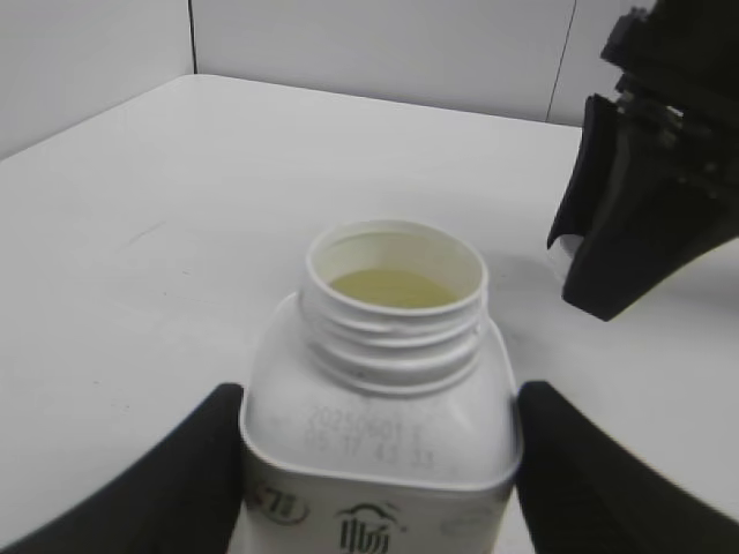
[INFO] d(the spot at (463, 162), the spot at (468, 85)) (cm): 15.0
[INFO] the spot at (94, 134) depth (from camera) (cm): 46.6
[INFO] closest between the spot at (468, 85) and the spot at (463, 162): spot at (463, 162)
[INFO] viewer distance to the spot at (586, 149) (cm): 24.4
